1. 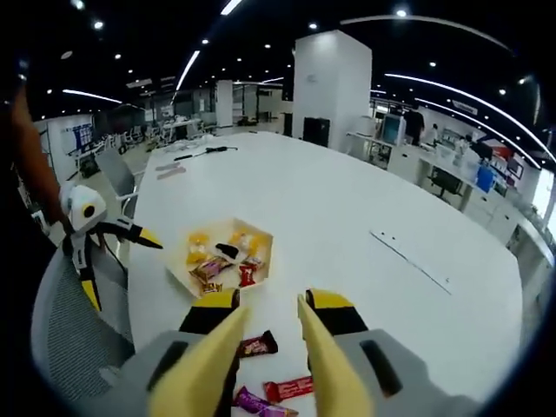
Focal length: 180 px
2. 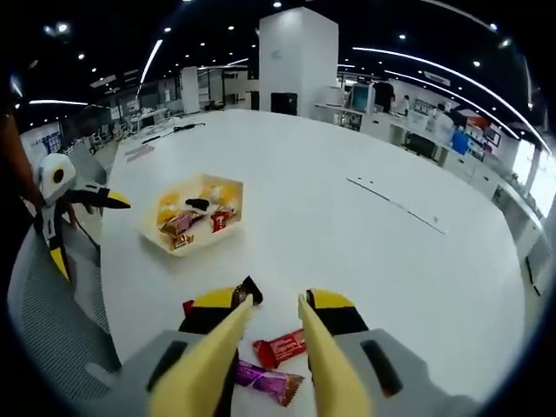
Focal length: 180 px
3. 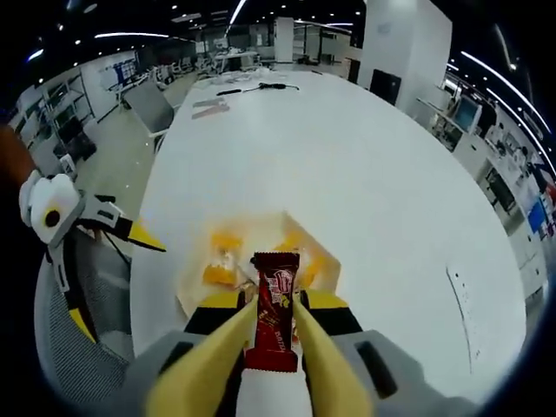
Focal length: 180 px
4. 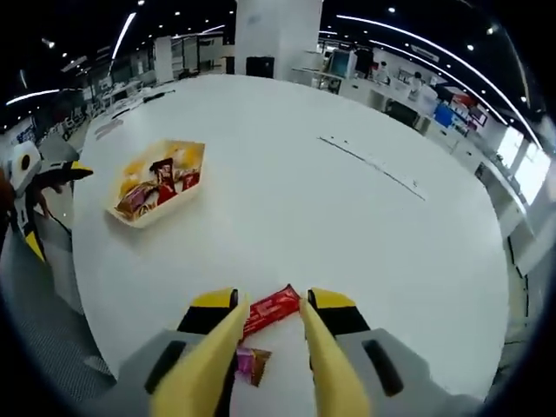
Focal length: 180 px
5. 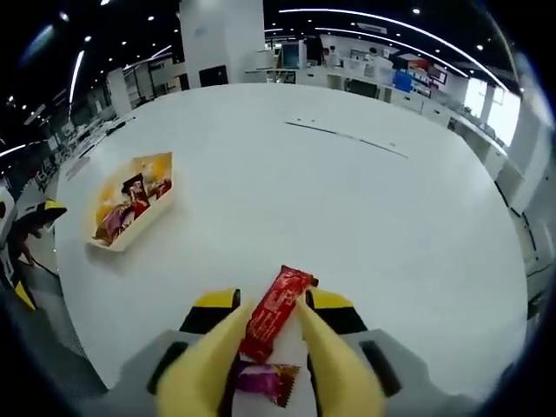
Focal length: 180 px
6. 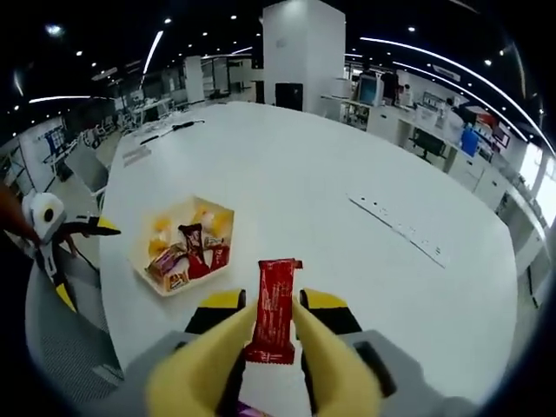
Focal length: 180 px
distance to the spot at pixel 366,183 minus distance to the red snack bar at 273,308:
353mm
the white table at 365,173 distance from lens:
501mm
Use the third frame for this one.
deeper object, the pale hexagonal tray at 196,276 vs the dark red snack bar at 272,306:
The pale hexagonal tray
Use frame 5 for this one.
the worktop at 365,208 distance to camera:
213mm
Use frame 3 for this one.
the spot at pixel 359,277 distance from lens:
243mm
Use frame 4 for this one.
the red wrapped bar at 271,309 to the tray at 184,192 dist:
179mm
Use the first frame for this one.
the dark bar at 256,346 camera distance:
202mm
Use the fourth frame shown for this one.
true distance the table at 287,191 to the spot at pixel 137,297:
260mm
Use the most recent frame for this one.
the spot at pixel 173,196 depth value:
423mm
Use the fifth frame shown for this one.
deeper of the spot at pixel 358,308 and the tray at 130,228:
The tray at 130,228
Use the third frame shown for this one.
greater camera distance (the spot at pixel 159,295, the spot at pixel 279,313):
The spot at pixel 159,295
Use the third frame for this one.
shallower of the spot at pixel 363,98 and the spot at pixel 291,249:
The spot at pixel 291,249
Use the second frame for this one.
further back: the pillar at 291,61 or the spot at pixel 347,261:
The pillar at 291,61
